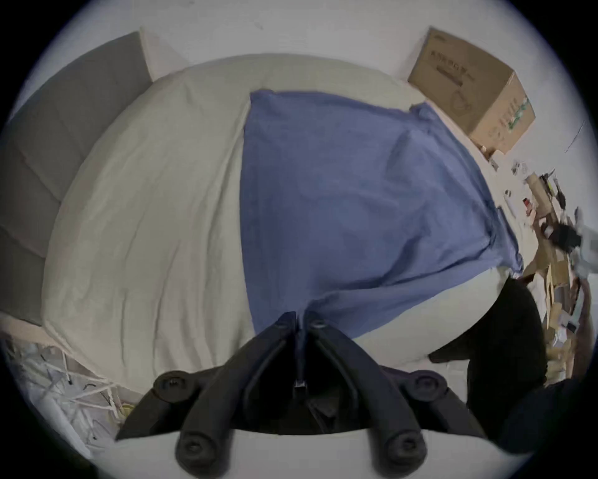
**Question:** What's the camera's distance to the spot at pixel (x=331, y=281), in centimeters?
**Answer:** 15.9

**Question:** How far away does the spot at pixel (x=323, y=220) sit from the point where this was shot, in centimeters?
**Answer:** 18.2

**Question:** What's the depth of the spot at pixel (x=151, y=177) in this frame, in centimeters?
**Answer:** 18.5

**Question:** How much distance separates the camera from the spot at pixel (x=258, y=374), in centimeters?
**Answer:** 5.5

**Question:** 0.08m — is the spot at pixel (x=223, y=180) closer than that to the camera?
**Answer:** no

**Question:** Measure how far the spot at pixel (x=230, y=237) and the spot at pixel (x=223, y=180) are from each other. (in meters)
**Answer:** 0.077

